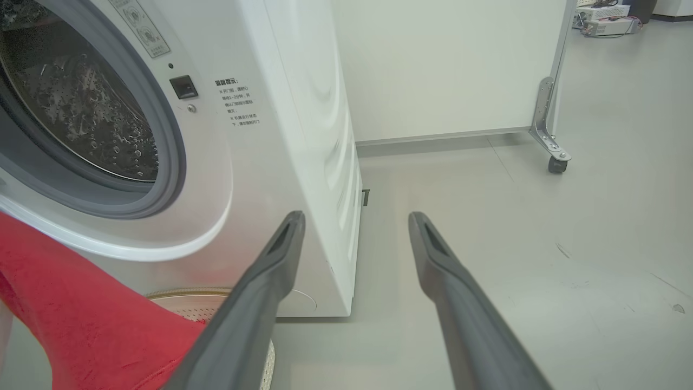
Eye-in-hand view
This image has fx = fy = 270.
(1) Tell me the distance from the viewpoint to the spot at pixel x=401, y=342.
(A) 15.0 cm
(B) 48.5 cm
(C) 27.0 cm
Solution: B
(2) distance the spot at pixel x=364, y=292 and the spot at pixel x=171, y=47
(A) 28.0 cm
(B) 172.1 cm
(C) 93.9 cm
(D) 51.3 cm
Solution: D
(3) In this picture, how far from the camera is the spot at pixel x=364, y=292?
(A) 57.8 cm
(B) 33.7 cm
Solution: A
